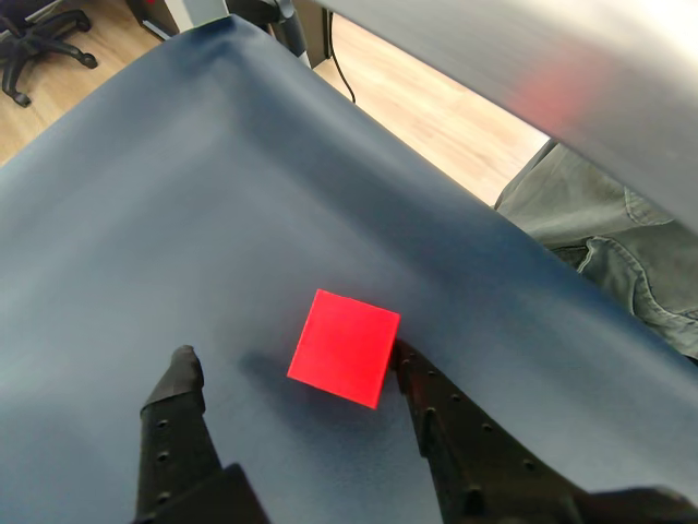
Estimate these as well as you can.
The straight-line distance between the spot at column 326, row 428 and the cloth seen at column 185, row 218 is fourteen centimetres.
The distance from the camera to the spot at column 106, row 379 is fourteen centimetres.
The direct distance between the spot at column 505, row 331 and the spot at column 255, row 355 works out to thirteen centimetres.
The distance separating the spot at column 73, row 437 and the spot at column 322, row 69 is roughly one hundred nineteen centimetres.
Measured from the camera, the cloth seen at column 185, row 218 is sixteen centimetres away.
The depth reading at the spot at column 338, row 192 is sixteen centimetres.
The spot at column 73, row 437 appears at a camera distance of thirteen centimetres.
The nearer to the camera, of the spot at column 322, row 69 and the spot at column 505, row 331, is the spot at column 505, row 331.
